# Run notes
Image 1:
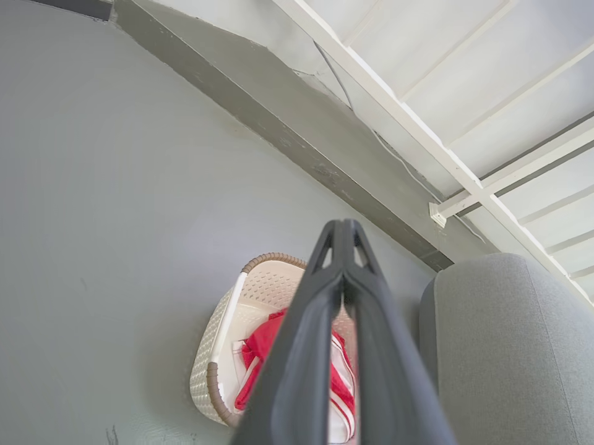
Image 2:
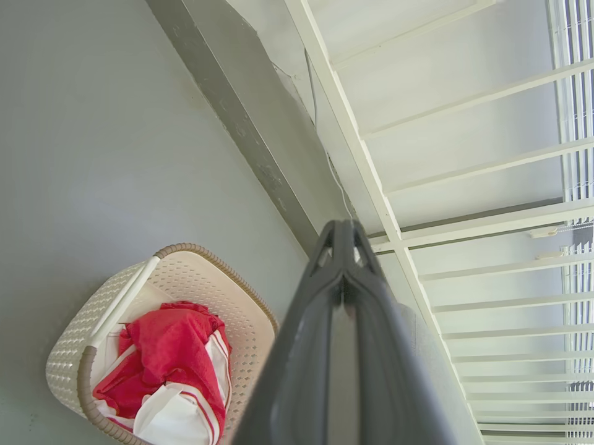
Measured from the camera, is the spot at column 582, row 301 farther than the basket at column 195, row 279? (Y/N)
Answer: Y
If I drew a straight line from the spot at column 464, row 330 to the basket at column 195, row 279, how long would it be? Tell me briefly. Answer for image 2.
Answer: 1178 mm or so.
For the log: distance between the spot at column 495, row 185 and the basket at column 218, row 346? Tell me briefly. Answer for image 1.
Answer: They're about 863 mm apart.
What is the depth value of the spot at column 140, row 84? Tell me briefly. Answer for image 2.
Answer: It's about 570 mm away.
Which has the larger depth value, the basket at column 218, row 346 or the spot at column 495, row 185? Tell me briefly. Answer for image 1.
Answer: That's the spot at column 495, row 185.
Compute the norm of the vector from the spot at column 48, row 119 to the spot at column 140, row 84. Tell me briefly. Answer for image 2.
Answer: I'd say 181 mm.
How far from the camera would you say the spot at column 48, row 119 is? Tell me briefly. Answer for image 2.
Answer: That's 438 mm.
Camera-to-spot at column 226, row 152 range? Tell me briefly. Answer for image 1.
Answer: Somewhere near 678 mm.
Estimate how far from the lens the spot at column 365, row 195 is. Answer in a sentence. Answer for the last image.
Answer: The camera is 1140 mm from the spot at column 365, row 195.
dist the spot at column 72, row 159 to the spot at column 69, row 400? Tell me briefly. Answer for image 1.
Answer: roughly 341 mm
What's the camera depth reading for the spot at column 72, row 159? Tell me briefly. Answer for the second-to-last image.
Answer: Estimated at 493 mm.
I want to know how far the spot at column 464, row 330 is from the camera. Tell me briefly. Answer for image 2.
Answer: It's about 1208 mm away.
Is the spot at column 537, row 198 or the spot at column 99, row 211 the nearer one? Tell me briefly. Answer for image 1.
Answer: Going with the spot at column 99, row 211.
